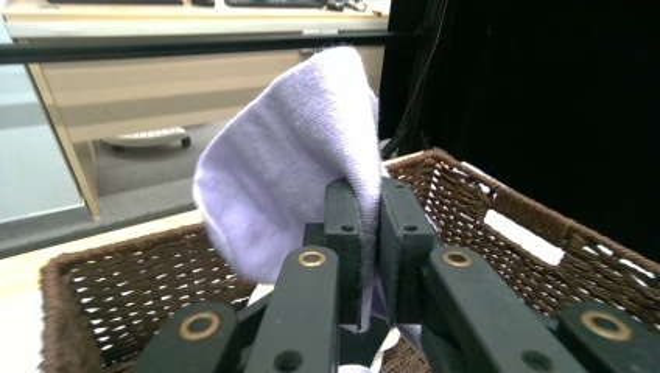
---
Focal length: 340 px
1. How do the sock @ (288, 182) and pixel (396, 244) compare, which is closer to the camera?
pixel (396, 244)
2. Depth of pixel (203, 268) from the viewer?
29.0 cm
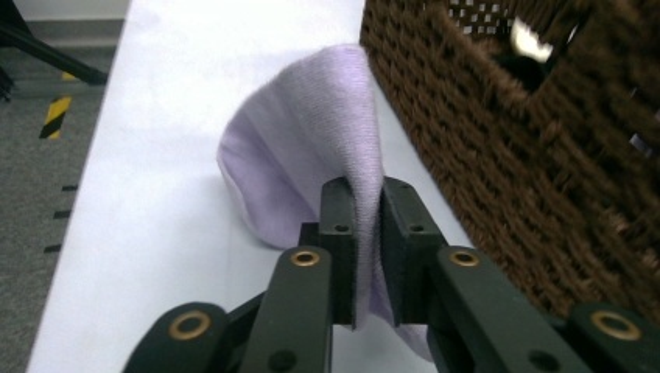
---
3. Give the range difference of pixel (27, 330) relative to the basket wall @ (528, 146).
52.9 cm
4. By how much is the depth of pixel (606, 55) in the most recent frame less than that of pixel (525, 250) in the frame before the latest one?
23.9 cm
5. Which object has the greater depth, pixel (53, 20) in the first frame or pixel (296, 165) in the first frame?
pixel (53, 20) in the first frame
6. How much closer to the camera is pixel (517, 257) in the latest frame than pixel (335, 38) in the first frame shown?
103.8 cm
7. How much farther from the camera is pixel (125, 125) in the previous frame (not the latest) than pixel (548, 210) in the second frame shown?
112.7 cm
